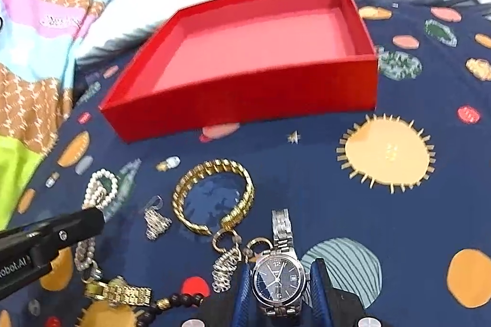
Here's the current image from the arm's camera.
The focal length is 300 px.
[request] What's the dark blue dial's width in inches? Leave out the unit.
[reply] 0.8
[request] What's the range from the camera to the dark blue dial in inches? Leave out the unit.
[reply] 4.7
